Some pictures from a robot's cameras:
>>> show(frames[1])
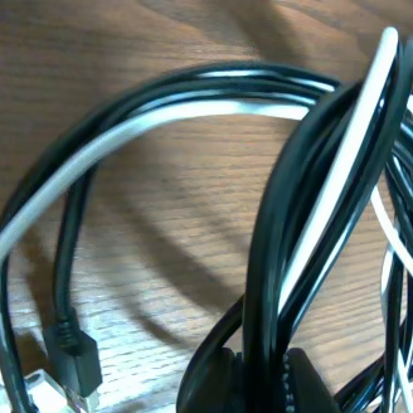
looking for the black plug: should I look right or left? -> left
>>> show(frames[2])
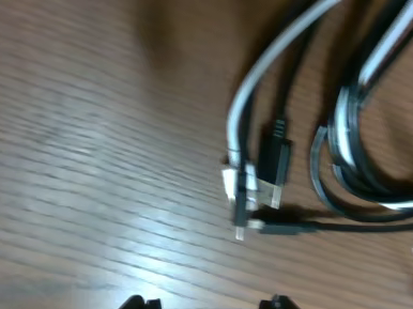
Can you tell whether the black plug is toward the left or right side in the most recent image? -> right
